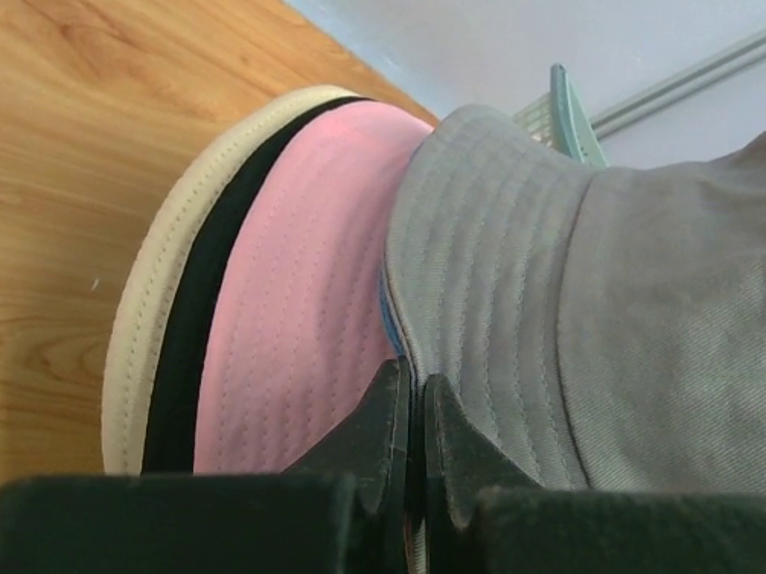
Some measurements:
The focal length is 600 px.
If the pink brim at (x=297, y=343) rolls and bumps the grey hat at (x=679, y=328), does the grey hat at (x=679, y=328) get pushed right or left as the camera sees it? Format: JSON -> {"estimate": "right"}
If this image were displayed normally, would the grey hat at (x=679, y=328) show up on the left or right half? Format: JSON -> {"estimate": "right"}
